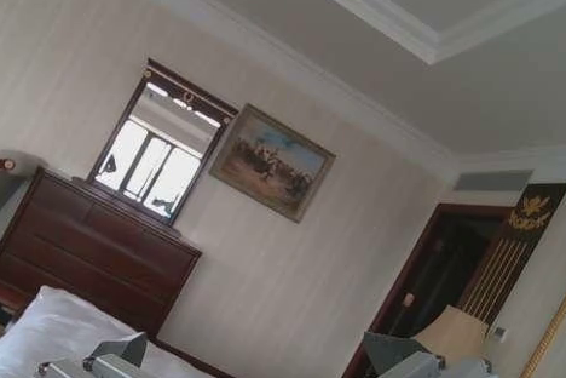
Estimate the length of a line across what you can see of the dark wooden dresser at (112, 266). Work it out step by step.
True span ≈ 113.1 cm
Edges: (15, 217), (176, 298)
Span in the image = √((176 − 15)² + (298 − 217)²) = 180 px
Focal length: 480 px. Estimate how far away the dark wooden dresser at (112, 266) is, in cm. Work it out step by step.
Distance = focal length × true span / span in the image = 480 × 113.1 / 180 = 301.6 cm
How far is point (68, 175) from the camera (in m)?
3.43
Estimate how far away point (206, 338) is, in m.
3.70
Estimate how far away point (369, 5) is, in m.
2.64
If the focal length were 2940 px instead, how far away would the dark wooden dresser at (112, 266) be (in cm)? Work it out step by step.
Distance = focal length × true span / span in the image = 2940 × 113.1 / 180 = 1847.3 cm
